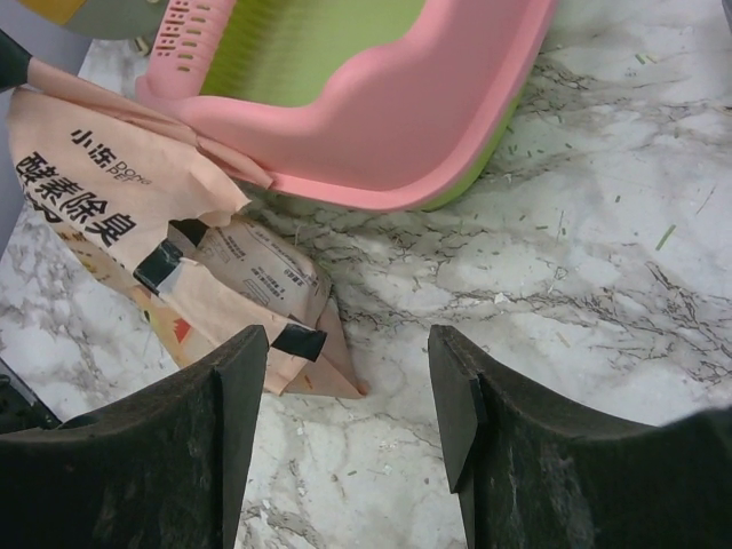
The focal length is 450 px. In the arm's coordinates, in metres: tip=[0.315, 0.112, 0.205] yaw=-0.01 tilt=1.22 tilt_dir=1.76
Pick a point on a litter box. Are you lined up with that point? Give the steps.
Litter box: at (374, 105)
Where the gripper would land if lowered straight down: (485, 370)
Error right in the image ≈ -0.010 m
Error up in the image ≈ 0.120 m
Image right, in the arm's axes = (cos(yaw), sin(yaw)) = (cos(-0.01), sin(-0.01)) = (1.000, -0.010)
Image up, in the arm's axes = (-sin(yaw), cos(yaw)) = (0.010, 1.000)
Move = error right * image right + error up * image up = -0.010 * (1.000, -0.010) + 0.120 * (0.010, 1.000) = (-0.009, 0.120) m
Target = tip + move = (0.315, 0.112) + (-0.009, 0.120) = (0.306, 0.232) m
Distance to move = sqrt((-0.009)^2 + 0.120^2) = 0.120 m
Lined up (within 0.02 m)? 0.120 >= 0.02, so no
